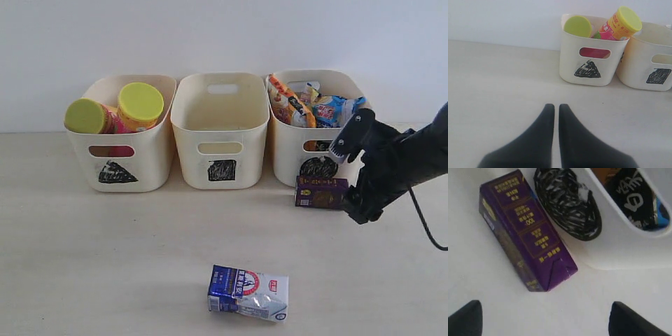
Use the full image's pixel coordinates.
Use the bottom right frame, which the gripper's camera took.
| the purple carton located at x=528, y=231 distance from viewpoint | 14.9 centimetres |
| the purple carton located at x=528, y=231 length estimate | 8.8 centimetres |
